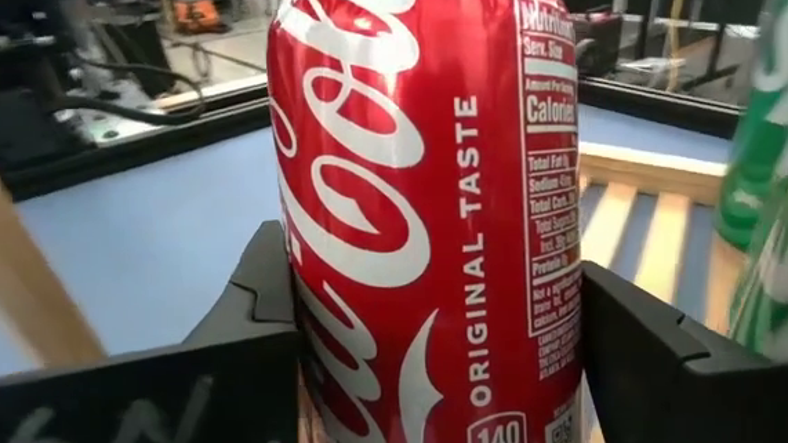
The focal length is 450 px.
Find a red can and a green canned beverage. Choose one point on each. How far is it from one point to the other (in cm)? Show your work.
Red can: at (424, 71), depth ≈ 6.7 cm
Green canned beverage: at (780, 80), depth ≈ 14.4 cm
Gap across the image ≈ 11.6 cm
Depth gap = 14.4 - 6.7 = 7.7 cm
Total distance = √(gap across the image² + depth gap²) = √(11.6² + 7.7²) = 13.9 cm
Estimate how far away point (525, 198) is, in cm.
7.4
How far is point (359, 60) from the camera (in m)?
0.068
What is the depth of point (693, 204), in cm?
22.6
